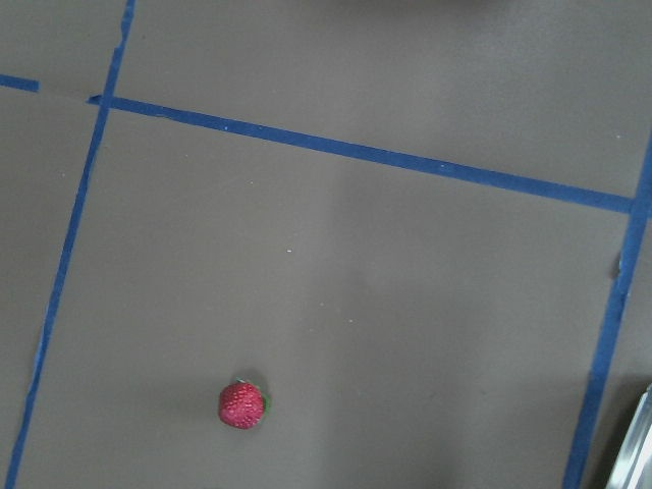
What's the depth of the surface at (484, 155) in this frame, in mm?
Roughly 313 mm.
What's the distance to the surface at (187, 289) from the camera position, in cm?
I'd estimate 36.1 cm.
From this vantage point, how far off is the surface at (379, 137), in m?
The camera is 0.331 m from the surface at (379, 137).
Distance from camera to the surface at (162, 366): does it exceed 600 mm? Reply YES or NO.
NO
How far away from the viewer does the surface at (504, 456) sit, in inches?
Roughly 11.8 in from the viewpoint.
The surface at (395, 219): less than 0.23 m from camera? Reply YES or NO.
NO
